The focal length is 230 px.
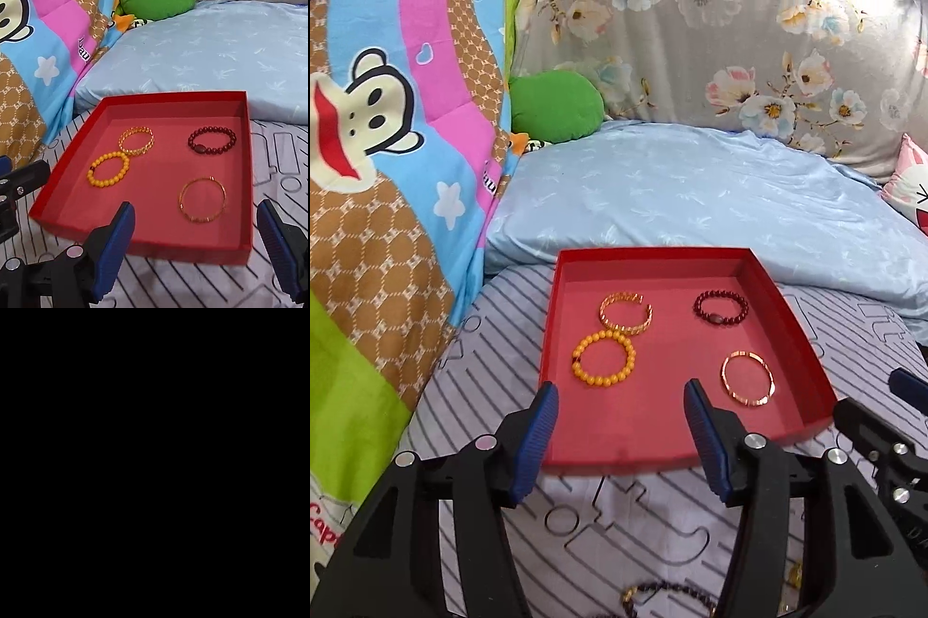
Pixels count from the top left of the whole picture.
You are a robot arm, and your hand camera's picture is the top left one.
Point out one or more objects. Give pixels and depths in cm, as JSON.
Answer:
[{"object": "red tray", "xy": [61, 217], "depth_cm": 28.2}]

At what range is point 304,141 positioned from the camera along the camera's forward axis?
271 millimetres

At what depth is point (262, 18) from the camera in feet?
2.115

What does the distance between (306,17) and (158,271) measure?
2.972 ft

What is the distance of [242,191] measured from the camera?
24.7 cm

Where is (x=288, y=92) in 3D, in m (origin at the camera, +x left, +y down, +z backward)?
(-0.210, -0.098, -0.311)

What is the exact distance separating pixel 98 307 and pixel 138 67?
17.29 inches

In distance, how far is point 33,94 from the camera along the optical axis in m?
0.390

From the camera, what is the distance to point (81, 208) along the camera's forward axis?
0.288 metres

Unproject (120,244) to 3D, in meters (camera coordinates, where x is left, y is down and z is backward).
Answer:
(0.015, 0.038, -0.093)

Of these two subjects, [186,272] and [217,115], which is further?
[217,115]

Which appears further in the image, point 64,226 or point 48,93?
point 48,93

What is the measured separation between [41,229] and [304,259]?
30.6 centimetres

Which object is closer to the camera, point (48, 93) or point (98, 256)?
point (98, 256)

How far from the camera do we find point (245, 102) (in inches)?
11.76

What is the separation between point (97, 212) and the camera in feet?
0.908

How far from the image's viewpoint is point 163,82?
395 millimetres

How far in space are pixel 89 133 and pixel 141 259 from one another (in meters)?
0.213
